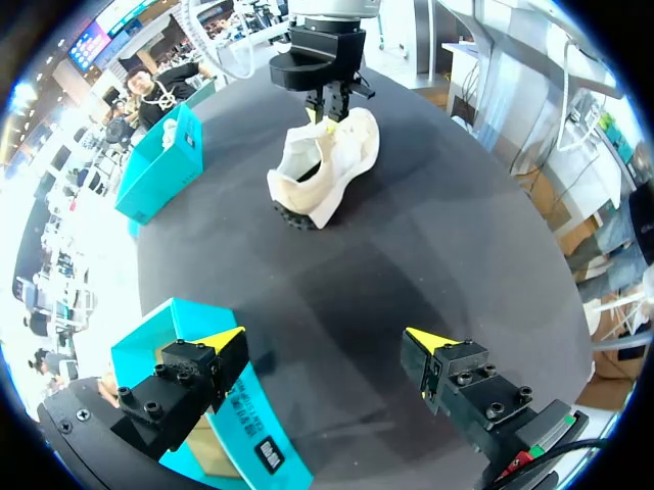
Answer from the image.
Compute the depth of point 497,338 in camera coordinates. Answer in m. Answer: 0.246m
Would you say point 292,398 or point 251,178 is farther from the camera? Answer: point 251,178
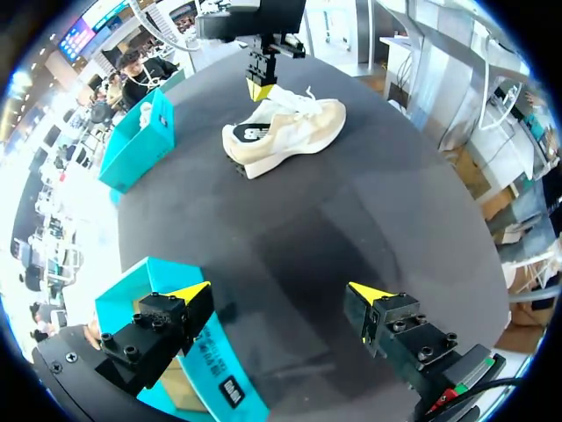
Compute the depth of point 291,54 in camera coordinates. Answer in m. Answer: 0.140m
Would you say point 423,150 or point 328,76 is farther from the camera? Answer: point 328,76
